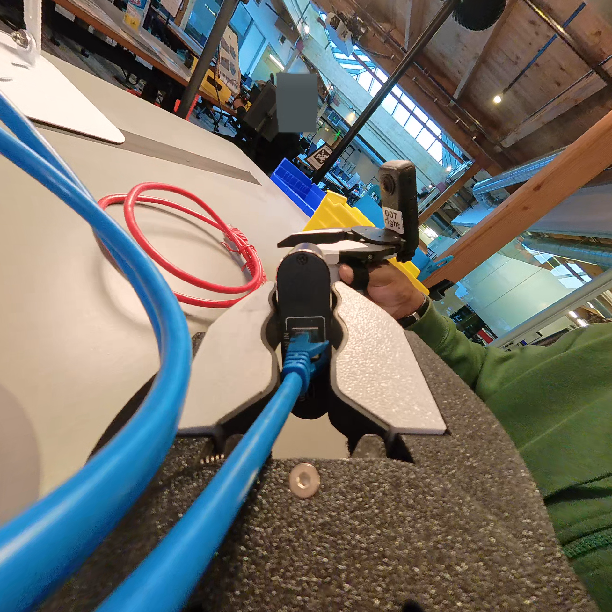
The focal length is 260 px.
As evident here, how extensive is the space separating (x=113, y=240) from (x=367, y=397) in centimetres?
8.7

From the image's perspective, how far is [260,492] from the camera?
0.048 metres

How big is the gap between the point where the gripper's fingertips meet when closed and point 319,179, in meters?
1.607

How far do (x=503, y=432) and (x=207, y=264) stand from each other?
0.834ft

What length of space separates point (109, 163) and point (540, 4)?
4632mm

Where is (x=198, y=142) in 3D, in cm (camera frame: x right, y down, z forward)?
(-21.3, -32.2, 50.7)

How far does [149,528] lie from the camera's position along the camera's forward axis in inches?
1.71

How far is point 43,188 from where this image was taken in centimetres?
18.5

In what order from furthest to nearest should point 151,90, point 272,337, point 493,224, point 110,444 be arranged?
point 151,90
point 493,224
point 272,337
point 110,444

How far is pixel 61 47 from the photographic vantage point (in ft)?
7.983

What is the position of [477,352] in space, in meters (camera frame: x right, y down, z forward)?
(0.289, 0.078, 0.432)

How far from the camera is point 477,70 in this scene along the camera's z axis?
411.3cm

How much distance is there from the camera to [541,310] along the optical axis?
2.621 m

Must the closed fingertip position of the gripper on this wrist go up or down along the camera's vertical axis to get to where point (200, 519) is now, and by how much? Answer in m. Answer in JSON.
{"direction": "down", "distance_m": 0.044}

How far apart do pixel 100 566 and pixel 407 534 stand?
0.160ft

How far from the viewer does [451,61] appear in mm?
4386

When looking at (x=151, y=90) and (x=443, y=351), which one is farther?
(x=151, y=90)

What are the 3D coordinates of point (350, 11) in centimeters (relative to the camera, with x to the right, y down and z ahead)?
(84.6, -556.0, 485.0)

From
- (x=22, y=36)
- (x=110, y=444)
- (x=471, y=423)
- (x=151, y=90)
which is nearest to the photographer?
(x=110, y=444)

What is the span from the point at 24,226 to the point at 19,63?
0.251 meters

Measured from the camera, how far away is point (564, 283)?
2.905m

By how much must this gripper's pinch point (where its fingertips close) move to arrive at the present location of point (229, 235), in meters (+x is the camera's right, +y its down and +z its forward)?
(-0.089, -0.073, 0.157)

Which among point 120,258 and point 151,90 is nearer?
point 120,258

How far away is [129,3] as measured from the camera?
1.436m

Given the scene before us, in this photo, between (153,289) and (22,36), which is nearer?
(153,289)

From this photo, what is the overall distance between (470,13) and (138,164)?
1.790m

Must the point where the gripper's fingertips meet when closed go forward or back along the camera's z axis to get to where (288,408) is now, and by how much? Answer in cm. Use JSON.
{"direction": "back", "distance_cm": 7.3}
